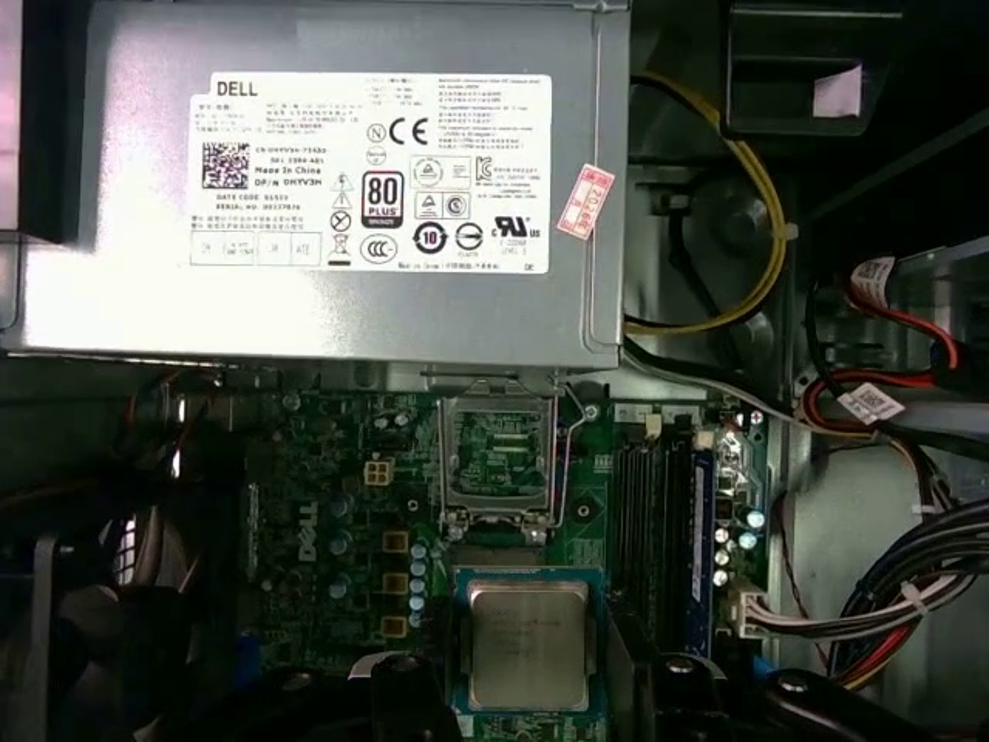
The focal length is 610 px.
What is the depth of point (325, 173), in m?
0.129
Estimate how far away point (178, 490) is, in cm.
19.1
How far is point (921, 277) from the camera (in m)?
0.210
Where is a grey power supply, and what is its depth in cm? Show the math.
Pixel: (331, 178)
Edges: (83, 169), (623, 185)
Span in the image = sqrt((623 - 83)^2 + (185 - 169)^2) = 540 px
Actual span: about 11.6 cm
Distance from the camera = focal length * actual span / span in the image = 610 * 11.6 / 540 = 13.1 cm
